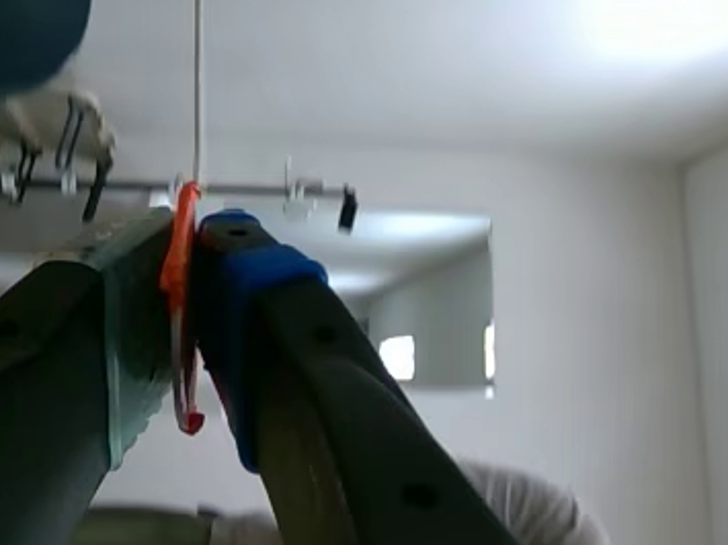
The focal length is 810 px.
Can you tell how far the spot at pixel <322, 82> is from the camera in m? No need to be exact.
2.1 metres.
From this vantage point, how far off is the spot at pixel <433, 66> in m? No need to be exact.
2.0 metres.
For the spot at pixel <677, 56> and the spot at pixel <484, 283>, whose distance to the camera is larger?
The spot at pixel <484, 283>.
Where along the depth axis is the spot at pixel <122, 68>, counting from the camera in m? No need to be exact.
2.0 metres.
